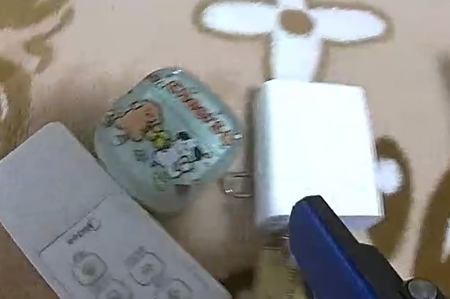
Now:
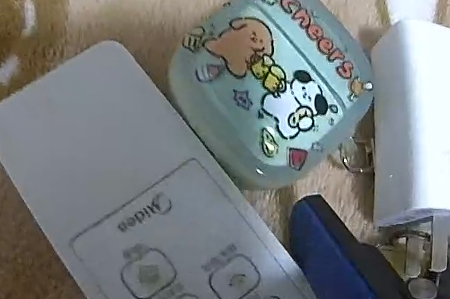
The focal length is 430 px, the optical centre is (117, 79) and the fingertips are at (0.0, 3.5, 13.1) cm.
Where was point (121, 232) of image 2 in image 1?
[69, 244]
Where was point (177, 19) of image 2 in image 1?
[104, 101]
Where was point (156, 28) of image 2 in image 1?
[89, 108]
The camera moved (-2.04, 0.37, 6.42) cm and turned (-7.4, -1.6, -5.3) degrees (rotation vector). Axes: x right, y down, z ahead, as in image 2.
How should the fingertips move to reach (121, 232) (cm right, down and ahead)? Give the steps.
In image 1: (69, 244)
Lens distortion: too large to triangulate
Depth by eye ~ 10.4 cm
Right of the camera ~ 0.1 cm
Down from the camera ~ 3.9 cm
From the fingertips = (right, down, depth) - fingertips = (0.1, 3.9, 10.4) - (0.0, 3.5, 13.1) = (0.1, 0.4, -2.7) cm
Between the fingers? maybe
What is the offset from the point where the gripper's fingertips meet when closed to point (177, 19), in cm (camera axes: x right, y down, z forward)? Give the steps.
In image 1: (104, 101)
Lens distortion: small
With the camera's turn undone = (104, 101) rotated by (7.4, 1.6, 5.3) degrees = (117, 45)
Shift in x = 117 - 177 = -60 px
Pixels from centre = 117 - 117 = 0 px
Depth = (focal length * move right - pixels from centre * move ahead) / shift = (430 * (-2.04) - 0 * 6.42) / (-60) = (-877.2 - 0) / (-60) = -877.2 / (-60) = 14.6 cm
Right of the camera = (x - centre x) * depth / focal length = (177 - 117) * 14.6 / 430 = 2.0 cm
Down from the camera = (y - centre y) * depth / focal length = (19 - 79) * 14.6 / 430 = -2.0 cm
From the fingertips = (right, down, depth) - fingertips = (2.0, -2.0, 14.6) - (0.0, 3.5, 13.1) = (2.0, -5.5, 1.5) cm
Between the fingers? no
